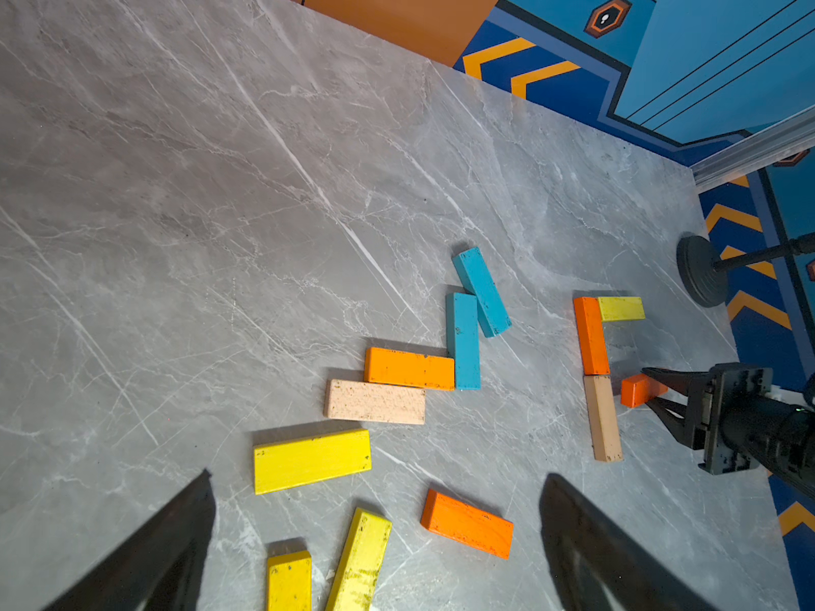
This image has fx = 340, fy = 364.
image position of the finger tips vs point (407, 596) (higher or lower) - higher
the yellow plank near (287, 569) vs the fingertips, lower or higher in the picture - lower
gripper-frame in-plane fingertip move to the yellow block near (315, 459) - 4.9 centimetres to the left, 12.7 centimetres down
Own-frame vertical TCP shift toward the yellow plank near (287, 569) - down
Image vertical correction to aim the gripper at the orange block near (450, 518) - down
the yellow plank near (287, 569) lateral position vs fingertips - 6.4 centimetres to the left
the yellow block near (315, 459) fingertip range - 17.9 centimetres
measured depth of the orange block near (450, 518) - 29.0 centimetres
